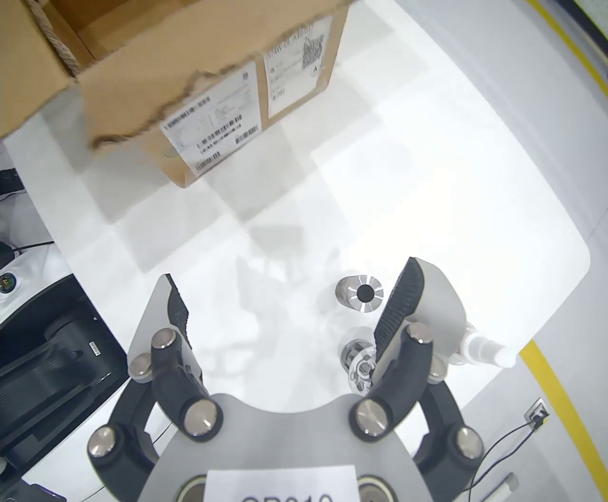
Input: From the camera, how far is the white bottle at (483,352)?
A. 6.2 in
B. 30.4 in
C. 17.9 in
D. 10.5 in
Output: A. 6.2 in
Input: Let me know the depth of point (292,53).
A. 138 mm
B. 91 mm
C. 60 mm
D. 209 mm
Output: D. 209 mm
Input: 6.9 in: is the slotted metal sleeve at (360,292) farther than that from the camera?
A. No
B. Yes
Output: B. Yes
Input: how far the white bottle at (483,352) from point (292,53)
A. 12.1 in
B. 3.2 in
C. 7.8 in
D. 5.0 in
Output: A. 12.1 in
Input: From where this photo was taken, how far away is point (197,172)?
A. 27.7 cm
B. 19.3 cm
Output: A. 27.7 cm
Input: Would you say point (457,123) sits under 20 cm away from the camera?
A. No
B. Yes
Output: A. No
